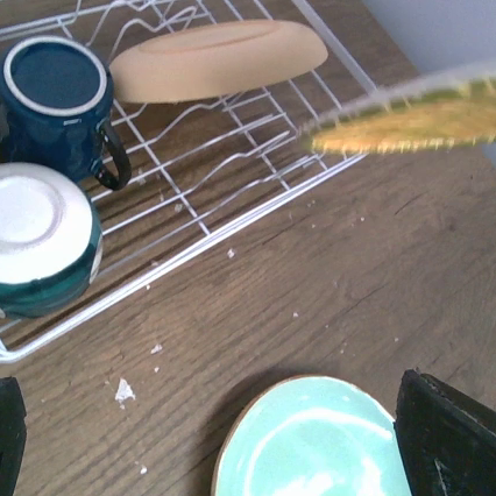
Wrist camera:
**Is the pale-green-rimmed plate at (x=312, y=447) to be moved right or left in the image to line up with the gripper, which stays still?**
left

**To land on the pale-green-rimmed plate at (x=312, y=447), should the dish rack at (x=217, y=162) move up or down on screen?**
down

**To bring the dark blue mug at (x=54, y=86) to the pale-green-rimmed plate at (x=312, y=447), should the robot move it toward the left or the right side of the image?**
right

**right or left: where does the dark blue mug at (x=54, y=86) have to go to get to the dish rack at (x=217, y=162)?**
right

**Which vertical direction in the frame moves the gripper away from the dark blue mug at (x=54, y=86)?**
down

